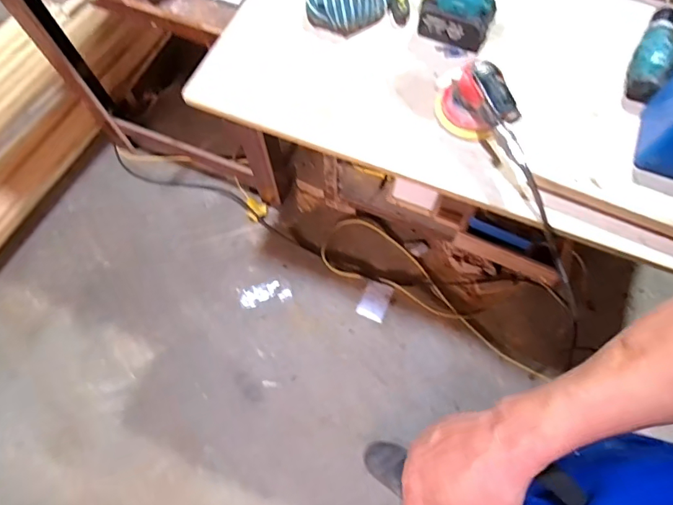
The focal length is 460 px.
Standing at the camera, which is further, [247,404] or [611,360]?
[247,404]

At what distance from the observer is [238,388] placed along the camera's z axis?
52.27 inches

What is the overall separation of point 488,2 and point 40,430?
1448 mm

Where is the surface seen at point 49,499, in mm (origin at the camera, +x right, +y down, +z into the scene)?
(-726, 621, 1192)

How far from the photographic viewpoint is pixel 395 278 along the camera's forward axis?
143.9 cm

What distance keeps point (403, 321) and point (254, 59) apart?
2.897 ft

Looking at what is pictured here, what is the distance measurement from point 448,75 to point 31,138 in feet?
4.18

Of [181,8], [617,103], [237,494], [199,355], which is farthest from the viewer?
[199,355]

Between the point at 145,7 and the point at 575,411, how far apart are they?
0.92m

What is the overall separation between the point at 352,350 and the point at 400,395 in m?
0.18

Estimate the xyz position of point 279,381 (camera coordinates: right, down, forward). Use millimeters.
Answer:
(-165, 368, 1336)

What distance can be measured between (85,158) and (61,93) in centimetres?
25.5

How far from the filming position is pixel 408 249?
1.49 m

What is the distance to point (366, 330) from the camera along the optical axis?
1.39 meters

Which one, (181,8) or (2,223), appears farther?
(2,223)

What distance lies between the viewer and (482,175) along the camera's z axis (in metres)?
0.69

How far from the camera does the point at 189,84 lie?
75.5 centimetres

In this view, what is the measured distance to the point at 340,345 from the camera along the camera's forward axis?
4.536 feet

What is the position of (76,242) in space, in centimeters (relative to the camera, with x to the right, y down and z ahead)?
(-83.6, -3.5, 147.4)

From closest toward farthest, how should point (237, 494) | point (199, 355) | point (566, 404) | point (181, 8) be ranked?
point (566, 404) < point (181, 8) < point (237, 494) < point (199, 355)

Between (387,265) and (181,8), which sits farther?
(387,265)

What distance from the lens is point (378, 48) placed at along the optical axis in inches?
31.00

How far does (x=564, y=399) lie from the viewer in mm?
306
